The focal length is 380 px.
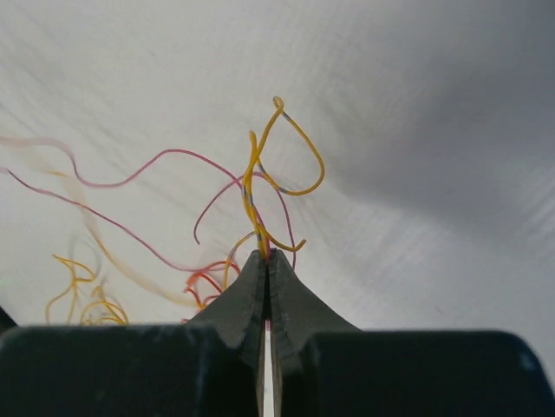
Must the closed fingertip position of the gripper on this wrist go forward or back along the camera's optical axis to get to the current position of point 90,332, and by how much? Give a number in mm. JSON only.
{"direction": "back", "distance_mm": 117}

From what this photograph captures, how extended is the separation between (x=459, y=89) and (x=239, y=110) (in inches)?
3.94

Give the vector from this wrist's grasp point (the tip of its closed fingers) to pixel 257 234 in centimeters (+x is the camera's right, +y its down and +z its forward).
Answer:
(-0.6, -0.3, 5.5)

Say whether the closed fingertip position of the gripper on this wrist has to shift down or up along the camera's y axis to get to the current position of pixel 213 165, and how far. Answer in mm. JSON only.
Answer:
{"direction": "up", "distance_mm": 42}

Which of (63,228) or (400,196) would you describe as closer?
(400,196)

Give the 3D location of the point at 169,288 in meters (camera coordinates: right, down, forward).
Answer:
(-0.078, 0.057, 0.266)

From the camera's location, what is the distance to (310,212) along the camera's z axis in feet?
0.623

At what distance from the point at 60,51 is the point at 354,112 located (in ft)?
0.649

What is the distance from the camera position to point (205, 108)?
0.199 m

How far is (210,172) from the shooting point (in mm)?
212

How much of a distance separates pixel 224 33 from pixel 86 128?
13.0 cm

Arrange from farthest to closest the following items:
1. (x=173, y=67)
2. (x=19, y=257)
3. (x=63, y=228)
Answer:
1. (x=19, y=257)
2. (x=63, y=228)
3. (x=173, y=67)

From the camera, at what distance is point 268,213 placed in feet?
0.664

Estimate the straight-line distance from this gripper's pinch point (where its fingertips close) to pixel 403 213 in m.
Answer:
0.065

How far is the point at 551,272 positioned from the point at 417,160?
6.8 centimetres

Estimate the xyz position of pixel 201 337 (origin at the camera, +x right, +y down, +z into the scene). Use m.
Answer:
(-0.007, 0.011, 0.032)

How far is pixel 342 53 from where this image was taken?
15.7cm

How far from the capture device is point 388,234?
0.175 metres

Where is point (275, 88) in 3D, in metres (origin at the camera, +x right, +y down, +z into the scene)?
(-0.001, -0.057, 0.176)

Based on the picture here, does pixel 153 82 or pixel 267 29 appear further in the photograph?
pixel 153 82

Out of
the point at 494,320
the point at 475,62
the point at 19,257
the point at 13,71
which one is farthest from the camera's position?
the point at 19,257

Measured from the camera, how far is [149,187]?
0.240 metres

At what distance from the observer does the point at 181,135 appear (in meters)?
0.213

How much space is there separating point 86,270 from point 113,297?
0.034 m

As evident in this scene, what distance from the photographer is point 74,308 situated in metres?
0.349

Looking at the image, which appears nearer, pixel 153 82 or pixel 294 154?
pixel 294 154

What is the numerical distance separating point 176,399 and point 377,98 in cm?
15.0
